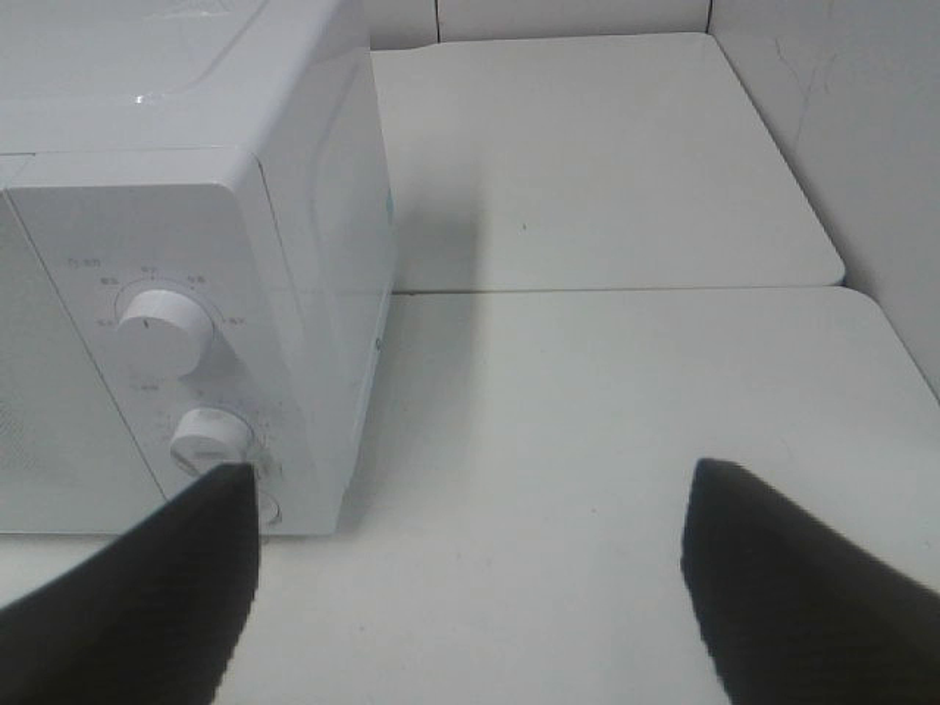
**Robot self-check: advance 11 centimeters in gripper direction; still short of the white round button at [165, 329]?
[A] Yes [B] No**
A

**Sideways distance, fingertips to the white round button at [165, 329]?
[A] 12.3 centimeters to the left [B] 12.3 centimeters to the right**
A

